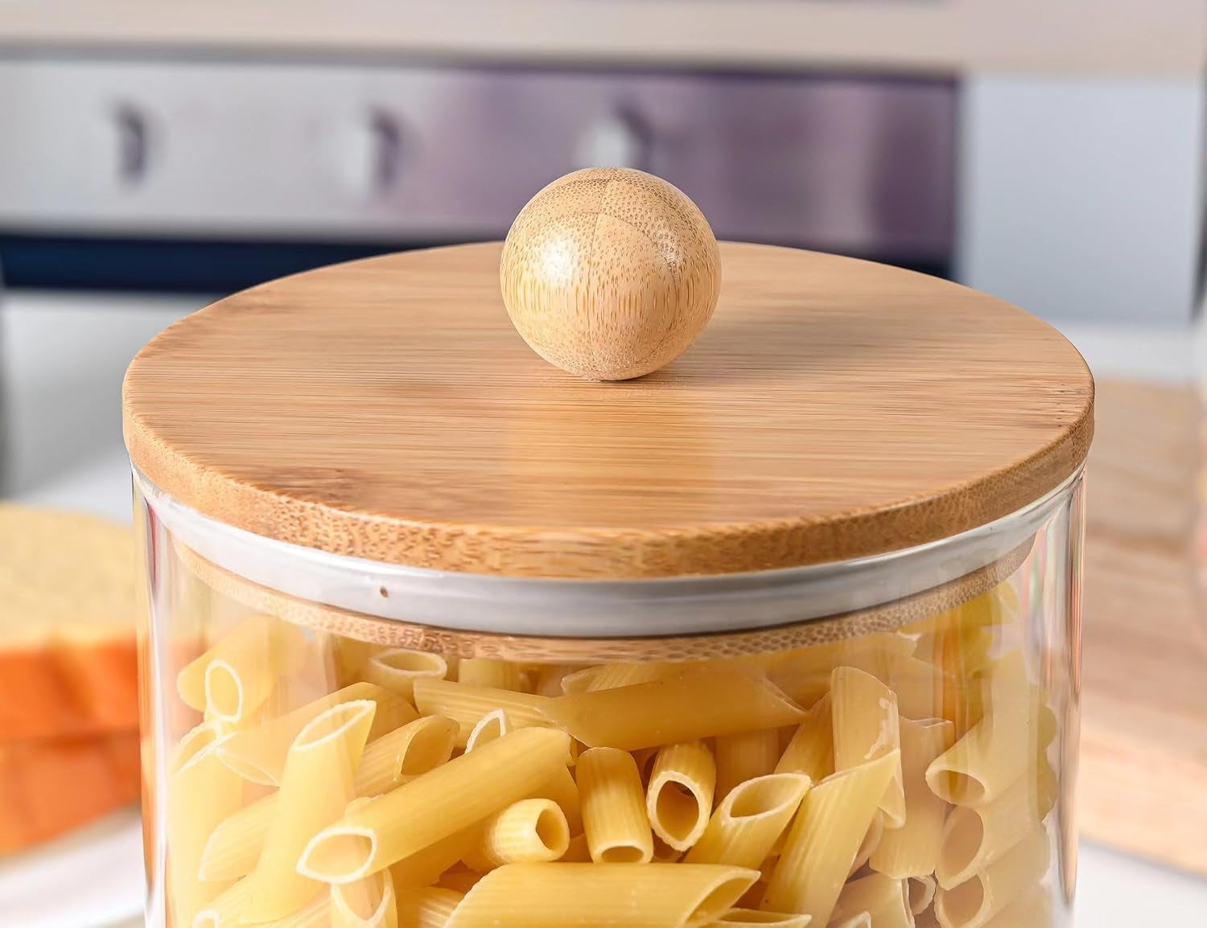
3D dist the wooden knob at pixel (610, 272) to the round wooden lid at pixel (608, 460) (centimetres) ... 2.5
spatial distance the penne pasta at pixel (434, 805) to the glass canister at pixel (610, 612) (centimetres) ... 3.1
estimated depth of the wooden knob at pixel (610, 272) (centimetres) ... 26.2
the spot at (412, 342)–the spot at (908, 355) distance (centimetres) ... 5.9
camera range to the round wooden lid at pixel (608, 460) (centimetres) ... 24.9
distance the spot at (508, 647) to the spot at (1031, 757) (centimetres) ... 6.9
